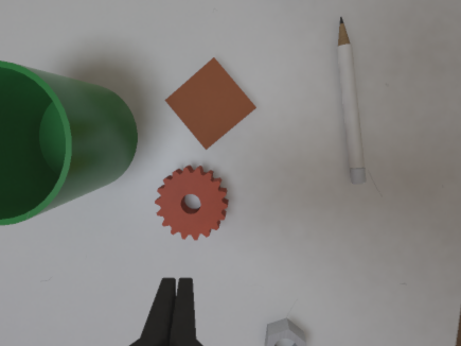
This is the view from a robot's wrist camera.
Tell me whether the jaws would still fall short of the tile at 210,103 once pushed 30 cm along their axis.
no

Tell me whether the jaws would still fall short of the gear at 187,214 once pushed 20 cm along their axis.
no

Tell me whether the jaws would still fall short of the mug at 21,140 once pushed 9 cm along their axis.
yes

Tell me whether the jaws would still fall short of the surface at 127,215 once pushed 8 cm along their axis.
yes

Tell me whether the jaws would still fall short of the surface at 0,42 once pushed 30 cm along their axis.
no

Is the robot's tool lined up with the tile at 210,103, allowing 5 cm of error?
no

